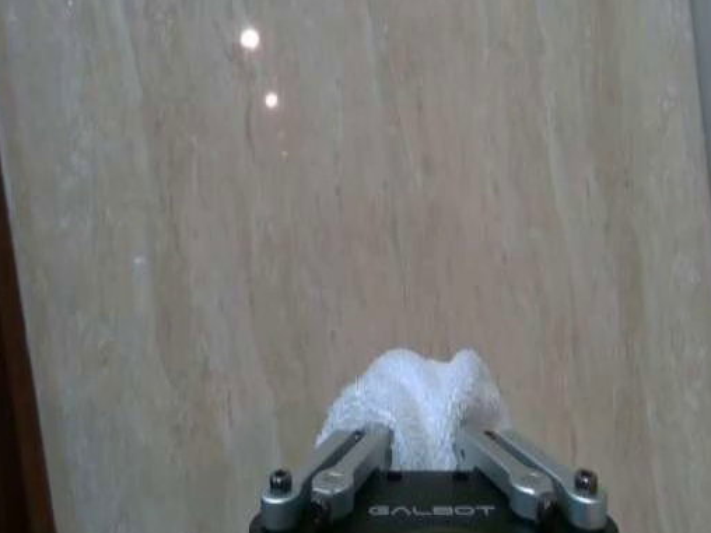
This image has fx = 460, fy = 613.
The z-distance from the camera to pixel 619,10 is 339 mm.
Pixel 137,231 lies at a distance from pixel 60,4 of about 119 mm.
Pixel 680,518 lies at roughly 341 mm from the camera.
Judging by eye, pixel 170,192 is 316 mm from the camera.
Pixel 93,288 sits 313 mm from the camera.
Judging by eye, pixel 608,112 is 338 mm from the camera.
